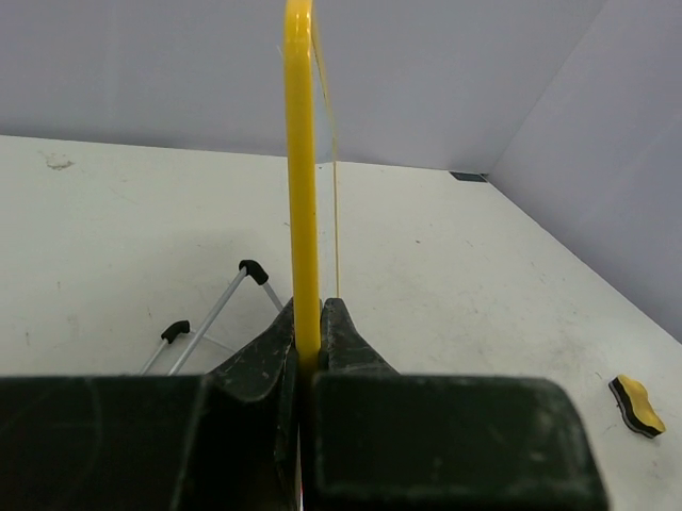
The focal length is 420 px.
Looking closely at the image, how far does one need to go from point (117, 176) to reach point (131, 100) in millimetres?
104

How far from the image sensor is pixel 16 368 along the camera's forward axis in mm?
290

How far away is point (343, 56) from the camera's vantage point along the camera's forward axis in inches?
23.98

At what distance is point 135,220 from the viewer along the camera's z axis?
44.2cm

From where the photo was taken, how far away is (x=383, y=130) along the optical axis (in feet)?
2.448

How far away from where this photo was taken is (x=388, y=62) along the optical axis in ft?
2.136

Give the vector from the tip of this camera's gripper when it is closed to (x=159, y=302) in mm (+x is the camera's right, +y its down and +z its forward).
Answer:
(-151, 22, 226)

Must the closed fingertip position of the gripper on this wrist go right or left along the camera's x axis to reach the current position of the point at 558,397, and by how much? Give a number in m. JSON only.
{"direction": "right", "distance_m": 0.024}

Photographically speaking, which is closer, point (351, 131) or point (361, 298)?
point (361, 298)

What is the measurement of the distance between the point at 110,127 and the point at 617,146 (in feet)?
2.842

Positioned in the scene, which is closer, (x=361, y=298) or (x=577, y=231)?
(x=361, y=298)

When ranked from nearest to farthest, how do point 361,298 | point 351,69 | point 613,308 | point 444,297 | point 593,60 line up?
1. point 361,298
2. point 444,297
3. point 351,69
4. point 613,308
5. point 593,60

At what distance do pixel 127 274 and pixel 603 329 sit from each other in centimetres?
65.4

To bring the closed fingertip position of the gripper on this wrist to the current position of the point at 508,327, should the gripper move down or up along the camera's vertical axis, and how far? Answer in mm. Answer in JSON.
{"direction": "down", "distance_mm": 72}

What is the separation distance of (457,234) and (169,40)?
497 mm

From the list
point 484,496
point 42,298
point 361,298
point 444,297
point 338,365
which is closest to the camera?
point 484,496

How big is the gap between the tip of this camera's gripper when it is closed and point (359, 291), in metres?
0.343

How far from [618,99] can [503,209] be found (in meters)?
0.285

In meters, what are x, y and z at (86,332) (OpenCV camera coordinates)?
(-0.195, 0.058, 0.329)

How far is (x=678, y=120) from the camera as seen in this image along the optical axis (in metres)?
0.713

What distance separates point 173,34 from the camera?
486 millimetres

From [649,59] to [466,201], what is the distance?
1.316ft

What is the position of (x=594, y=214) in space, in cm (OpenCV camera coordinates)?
(52.1, -9.0, 82.7)

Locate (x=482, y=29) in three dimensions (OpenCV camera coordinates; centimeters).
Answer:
(24.8, -38.4, 68.9)

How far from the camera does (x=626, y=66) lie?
2.521 ft

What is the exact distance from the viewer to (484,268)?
638 mm

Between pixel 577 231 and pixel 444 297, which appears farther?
pixel 577 231
